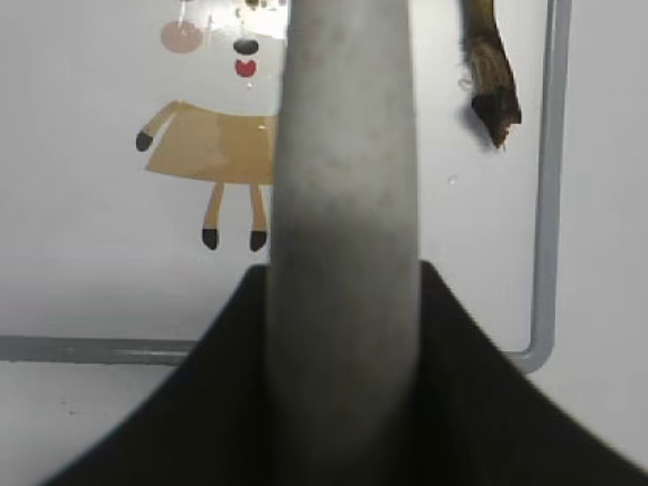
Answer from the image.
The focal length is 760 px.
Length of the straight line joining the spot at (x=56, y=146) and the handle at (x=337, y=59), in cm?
The distance is about 20.3 cm.
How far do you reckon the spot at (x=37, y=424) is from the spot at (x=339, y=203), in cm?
Around 23.1 cm, point to point.
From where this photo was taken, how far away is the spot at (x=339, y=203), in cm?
It's 8.7 cm away.
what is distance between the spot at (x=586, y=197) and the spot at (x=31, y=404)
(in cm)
I get 21.3 cm.
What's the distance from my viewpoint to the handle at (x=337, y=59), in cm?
Maybe 8.7 cm.
